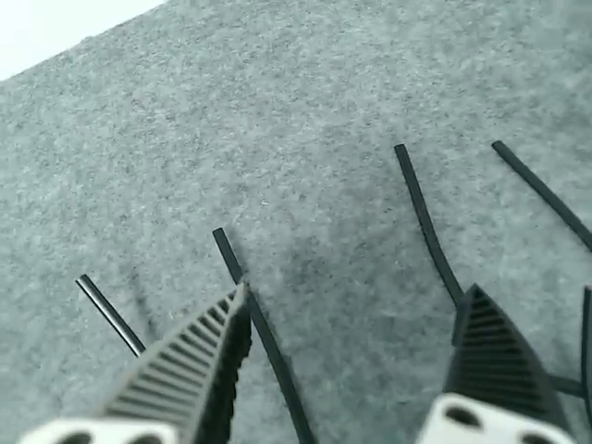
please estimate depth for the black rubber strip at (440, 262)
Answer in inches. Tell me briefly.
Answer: Depth: 7.5 in.
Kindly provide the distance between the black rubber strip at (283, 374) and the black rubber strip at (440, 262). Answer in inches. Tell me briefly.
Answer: Just about 3.4 in.
